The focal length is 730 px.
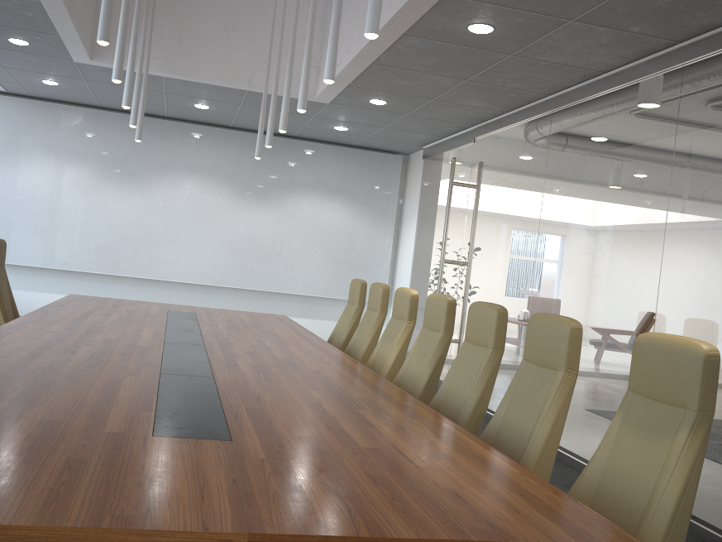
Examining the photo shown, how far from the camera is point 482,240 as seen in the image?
352 inches

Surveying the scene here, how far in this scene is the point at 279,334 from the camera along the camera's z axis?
607 centimetres

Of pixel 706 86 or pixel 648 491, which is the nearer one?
pixel 648 491

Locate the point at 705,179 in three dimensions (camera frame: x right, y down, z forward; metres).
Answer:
(2.44, -0.65, 5.29)

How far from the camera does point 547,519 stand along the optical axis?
2.06 meters

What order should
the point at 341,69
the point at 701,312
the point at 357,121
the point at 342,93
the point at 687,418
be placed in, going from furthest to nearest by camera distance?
the point at 357,121 → the point at 342,93 → the point at 341,69 → the point at 701,312 → the point at 687,418

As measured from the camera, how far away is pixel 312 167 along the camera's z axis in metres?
11.8

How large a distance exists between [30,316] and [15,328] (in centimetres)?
73

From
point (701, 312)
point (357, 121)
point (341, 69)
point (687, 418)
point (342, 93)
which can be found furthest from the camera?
point (357, 121)

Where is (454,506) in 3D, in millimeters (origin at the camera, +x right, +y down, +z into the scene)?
(259, 656, 2061)

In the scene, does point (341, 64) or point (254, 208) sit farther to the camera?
point (254, 208)

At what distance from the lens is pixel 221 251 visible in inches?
454

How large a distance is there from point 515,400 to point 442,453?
1.20 m

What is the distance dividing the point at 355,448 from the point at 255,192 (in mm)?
9386

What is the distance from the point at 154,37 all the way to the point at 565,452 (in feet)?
20.4

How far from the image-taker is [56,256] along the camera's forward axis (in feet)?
35.8

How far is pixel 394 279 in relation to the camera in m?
12.3

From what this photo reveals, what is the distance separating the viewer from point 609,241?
250 inches

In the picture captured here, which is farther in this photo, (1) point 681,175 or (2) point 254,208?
(2) point 254,208

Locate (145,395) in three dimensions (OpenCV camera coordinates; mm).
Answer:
(-894, 517, 3019)

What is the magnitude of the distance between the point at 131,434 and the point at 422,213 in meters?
9.12

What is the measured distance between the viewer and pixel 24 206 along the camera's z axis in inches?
424

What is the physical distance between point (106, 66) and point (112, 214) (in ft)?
10.7
